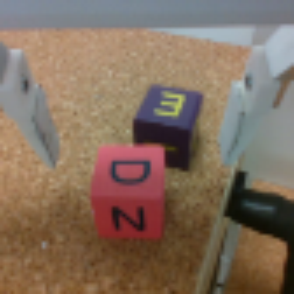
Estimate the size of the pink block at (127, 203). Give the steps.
True size ~ 4.4 cm
Opposite edges: (127, 148), (127, 236)
Size in the image = 236 - 148 = 88 px
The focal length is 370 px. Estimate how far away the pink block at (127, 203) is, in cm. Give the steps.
Depth = focal length * true size / size in the image = 370 * 4.4 / 88 = 18.5 cm
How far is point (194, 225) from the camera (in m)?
0.199
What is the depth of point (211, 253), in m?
0.242
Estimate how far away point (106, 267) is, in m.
0.183
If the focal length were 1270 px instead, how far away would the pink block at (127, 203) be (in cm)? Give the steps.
Depth = focal length * true size / size in the image = 1270 * 4.4 / 88 = 63.5 cm
